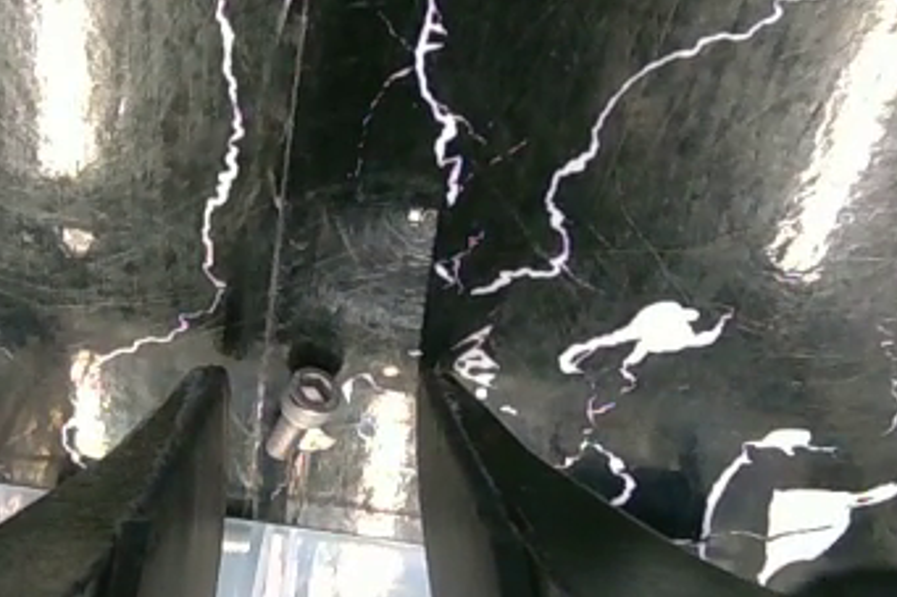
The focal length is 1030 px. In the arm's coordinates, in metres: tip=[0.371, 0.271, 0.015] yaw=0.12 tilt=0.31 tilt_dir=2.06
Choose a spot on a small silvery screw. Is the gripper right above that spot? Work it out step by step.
Small silvery screw: pixel (311, 395)
Spot straight below the gripper: (324, 364)
Error right in the picture: about -0.002 m
Error up in the picture: about -0.006 m
Picture right, in the arm's axes = (cos(yaw), sin(yaw)) = (cos(0.12), sin(0.12)) = (0.993, 0.120)
Picture up, in the arm's axes = (-sin(yaw), cos(yaw)) = (-0.120, 0.993)
Move = error right * picture right + error up * picture up = -0.002 * (0.993, 0.120) + (-0.006) * (-0.120, 0.993) = (-0.001, -0.006) m
New position = tip + move = (0.371, 0.271) + (-0.001, -0.006) = (0.370, 0.265) m
Length of the move = sqrt((-0.001)^2 + (-0.006)^2) = 0.006 m
Lined up (within 0.02 m)? 0.006 < 0.02, so yes
